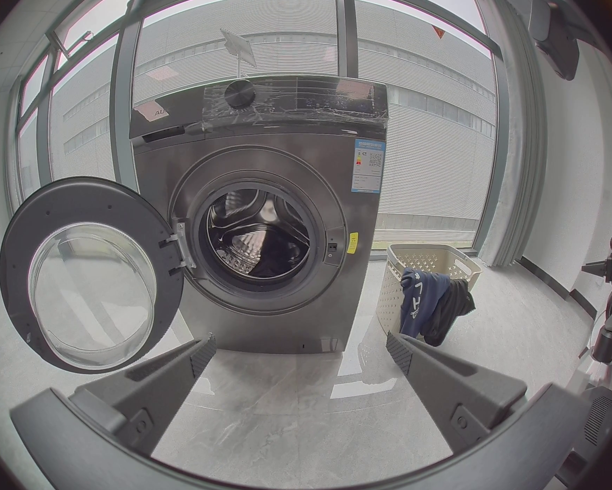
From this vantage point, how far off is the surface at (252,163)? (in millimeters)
347
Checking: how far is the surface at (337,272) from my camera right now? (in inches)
18.4
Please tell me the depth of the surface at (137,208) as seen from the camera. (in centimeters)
28.3
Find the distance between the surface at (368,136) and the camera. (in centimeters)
32.6
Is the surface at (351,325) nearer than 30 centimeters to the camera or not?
no
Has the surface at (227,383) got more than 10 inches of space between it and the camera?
yes
